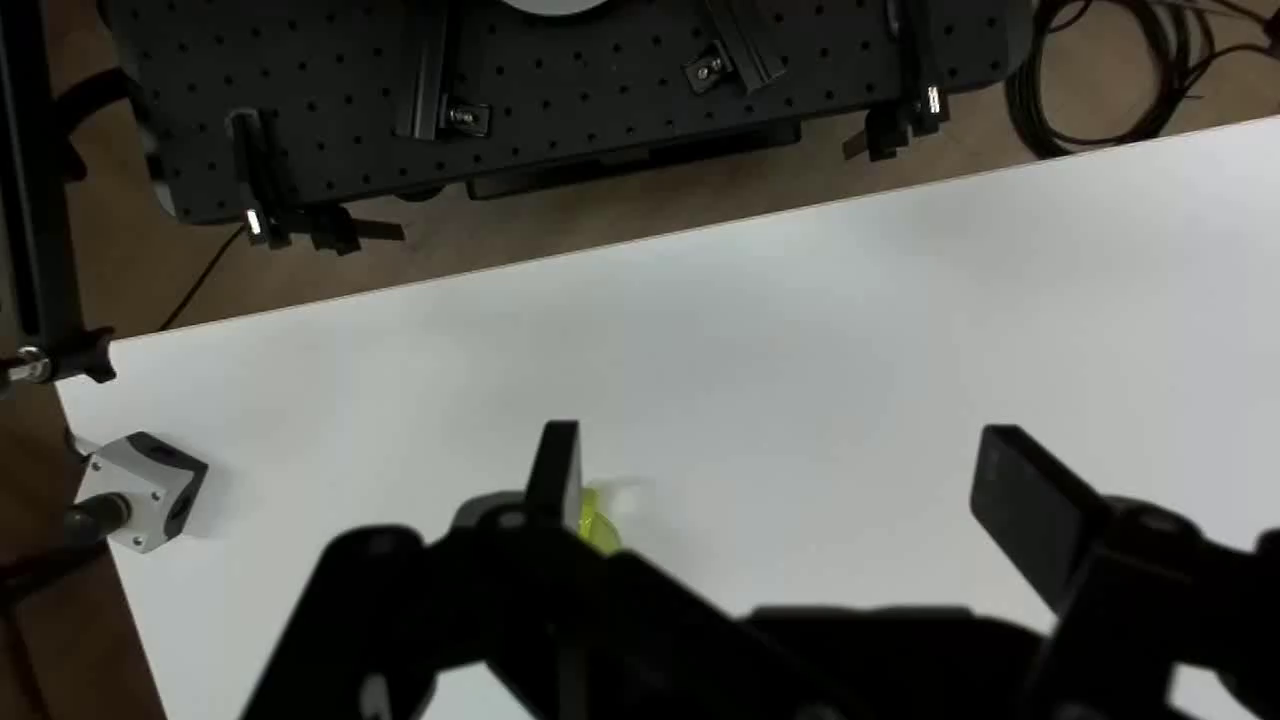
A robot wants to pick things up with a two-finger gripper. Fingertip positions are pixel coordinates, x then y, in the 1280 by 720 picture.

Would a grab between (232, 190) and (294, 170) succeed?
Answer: Yes

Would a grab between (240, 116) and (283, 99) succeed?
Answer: No

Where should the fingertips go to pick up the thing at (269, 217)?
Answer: [[234, 190], [304, 203]]

